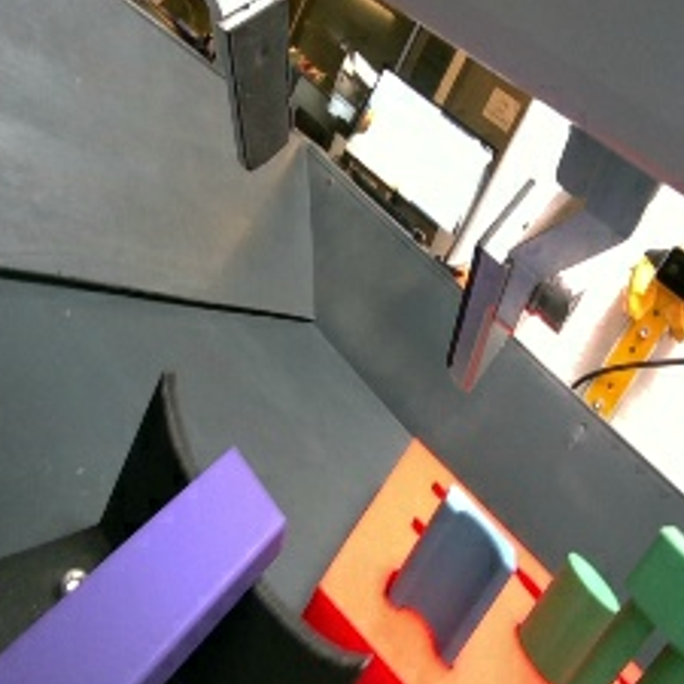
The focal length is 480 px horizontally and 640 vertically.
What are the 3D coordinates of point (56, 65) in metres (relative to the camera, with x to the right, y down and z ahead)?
(-0.218, -0.159, 0.352)

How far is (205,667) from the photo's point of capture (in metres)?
0.188

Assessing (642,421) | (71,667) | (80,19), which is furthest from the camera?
(642,421)

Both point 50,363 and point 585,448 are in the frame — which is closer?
point 50,363

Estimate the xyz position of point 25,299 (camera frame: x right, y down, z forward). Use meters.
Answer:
(-0.209, -0.021, 0.307)

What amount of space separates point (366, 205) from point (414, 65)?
4359 mm

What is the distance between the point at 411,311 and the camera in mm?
614

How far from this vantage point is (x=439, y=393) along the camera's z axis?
58.5 centimetres

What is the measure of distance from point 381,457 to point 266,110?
14.10 inches

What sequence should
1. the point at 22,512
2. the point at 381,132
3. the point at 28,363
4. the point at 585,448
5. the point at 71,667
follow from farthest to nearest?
1. the point at 381,132
2. the point at 585,448
3. the point at 28,363
4. the point at 22,512
5. the point at 71,667

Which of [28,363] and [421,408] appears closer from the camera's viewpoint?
[28,363]

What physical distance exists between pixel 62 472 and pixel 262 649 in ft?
0.429

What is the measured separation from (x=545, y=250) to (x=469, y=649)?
0.665ft

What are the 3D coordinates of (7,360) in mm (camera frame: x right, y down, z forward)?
(-187, 8, 261)

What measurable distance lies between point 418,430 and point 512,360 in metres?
0.128

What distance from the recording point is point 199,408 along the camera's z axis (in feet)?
1.142

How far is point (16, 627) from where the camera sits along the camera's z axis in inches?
6.64

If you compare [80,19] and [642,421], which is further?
[642,421]

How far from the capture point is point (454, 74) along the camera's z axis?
4359mm

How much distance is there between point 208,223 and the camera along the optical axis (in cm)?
48.2

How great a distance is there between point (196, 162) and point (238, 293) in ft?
0.361

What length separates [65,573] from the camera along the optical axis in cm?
19.3

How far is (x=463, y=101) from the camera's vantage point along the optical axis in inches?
179.45
